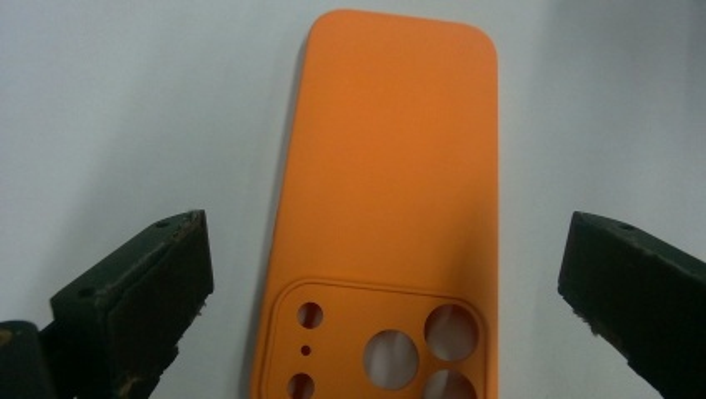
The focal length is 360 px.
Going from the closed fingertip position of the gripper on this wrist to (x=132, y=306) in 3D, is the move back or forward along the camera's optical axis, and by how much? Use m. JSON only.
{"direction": "back", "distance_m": 0.053}

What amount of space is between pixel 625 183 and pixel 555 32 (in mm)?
72

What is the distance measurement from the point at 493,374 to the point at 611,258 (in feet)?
0.180

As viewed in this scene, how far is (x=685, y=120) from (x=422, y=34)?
0.117 metres

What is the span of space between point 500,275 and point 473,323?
26 mm

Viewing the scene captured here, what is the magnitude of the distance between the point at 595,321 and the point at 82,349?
0.318 ft

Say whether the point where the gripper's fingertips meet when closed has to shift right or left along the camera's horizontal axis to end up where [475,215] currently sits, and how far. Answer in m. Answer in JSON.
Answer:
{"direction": "right", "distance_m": 0.032}

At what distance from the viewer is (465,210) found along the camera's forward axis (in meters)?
0.123

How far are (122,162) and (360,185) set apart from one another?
0.089m

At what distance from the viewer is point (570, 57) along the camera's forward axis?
15.6 cm

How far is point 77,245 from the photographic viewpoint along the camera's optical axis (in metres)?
0.125

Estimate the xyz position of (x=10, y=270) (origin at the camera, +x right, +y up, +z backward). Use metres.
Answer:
(-0.116, -0.024, -0.122)

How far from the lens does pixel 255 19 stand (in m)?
0.152

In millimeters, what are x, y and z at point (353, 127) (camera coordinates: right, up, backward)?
(0, 26, -128)

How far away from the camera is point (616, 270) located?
73mm

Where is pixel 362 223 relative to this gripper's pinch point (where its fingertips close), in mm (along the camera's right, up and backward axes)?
(-7, 0, -6)

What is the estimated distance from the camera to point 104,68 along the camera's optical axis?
143 mm

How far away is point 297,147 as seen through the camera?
0.411 feet

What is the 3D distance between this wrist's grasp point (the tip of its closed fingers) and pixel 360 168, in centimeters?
2.2

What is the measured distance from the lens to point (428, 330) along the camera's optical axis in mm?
113

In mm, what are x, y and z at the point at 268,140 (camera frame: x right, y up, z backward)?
(-32, 23, -138)

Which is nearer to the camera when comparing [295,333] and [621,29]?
[295,333]

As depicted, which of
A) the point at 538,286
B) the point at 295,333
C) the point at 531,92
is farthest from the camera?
the point at 531,92

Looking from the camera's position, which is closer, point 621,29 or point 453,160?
point 453,160

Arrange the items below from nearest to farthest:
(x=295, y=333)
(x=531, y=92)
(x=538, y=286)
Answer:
1. (x=295, y=333)
2. (x=538, y=286)
3. (x=531, y=92)

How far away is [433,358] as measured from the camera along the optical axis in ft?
0.355

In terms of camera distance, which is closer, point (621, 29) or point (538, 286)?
point (538, 286)
